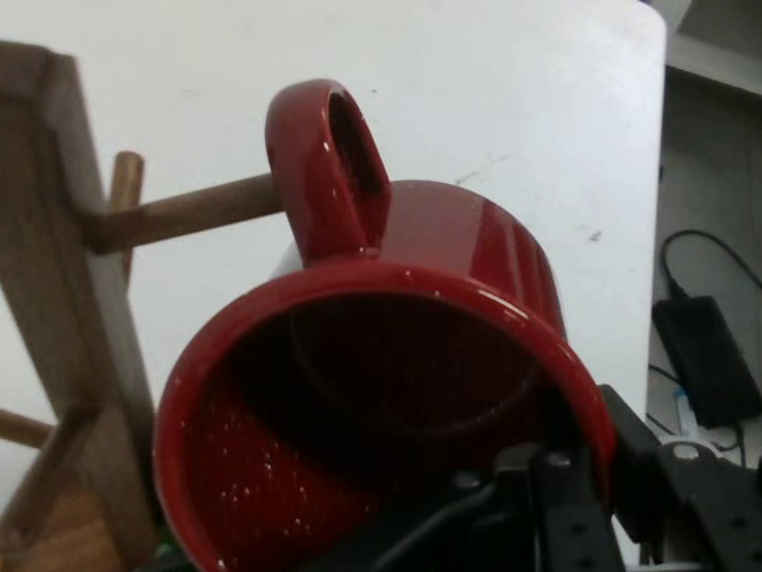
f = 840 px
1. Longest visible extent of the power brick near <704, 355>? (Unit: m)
0.189 meters.
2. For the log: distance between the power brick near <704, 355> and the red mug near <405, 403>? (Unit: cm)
99.0 centimeters.
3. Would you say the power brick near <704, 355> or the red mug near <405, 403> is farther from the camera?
The power brick.
